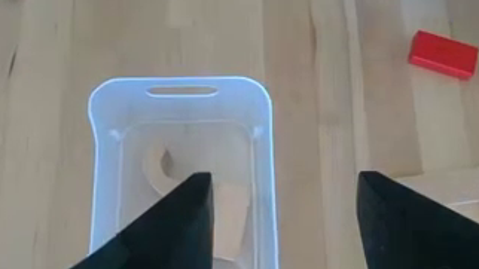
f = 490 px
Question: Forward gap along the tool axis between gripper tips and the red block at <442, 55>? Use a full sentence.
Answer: Along where the gripper points, the separation between its tips and the red block at <442, 55> is 358 millimetres.

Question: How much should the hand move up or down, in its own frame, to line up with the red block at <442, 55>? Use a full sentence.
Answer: In the gripper's own frame, the vertical correction needed to align with the red block at <442, 55> is 55 millimetres down.

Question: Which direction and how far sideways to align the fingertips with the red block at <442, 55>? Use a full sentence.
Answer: The horizontal offset in the image from the tool tip to the red block at <442, 55> is 179 millimetres to the right.

